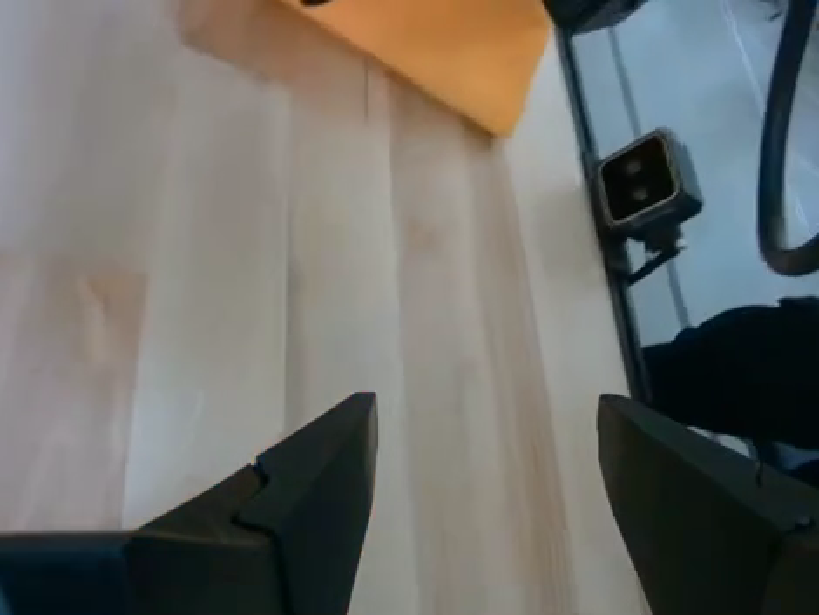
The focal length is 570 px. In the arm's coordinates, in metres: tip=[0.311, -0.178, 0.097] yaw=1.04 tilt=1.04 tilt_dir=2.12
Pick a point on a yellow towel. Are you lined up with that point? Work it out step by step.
Yellow towel: at (460, 46)
Spot straight below the gripper: (286, 496)
Error right in the image ≈ 0.045 m
Error up in the image ≈ 0.214 m
Image right, in the arm's axes = (cos(yaw), sin(yaw)) = (cos(1.04), sin(1.04)) = (0.506, 0.862)
Image up, in the arm's axes = (-sin(yaw), cos(yaw)) = (-0.862, 0.506)
Move = error right × image right + error up × image up = 0.045 × (0.506, 0.862) + 0.214 × (-0.862, 0.506) = (-0.162, 0.147) m
Goal = tip + move = (0.311, -0.178) + (-0.162, 0.147) = (0.149, -0.031) m
Length of the move = √((-0.162)² + 0.147²) = 0.219 m
Lined up (within 0.02 m)? 0.219 ≥ 0.02, so no
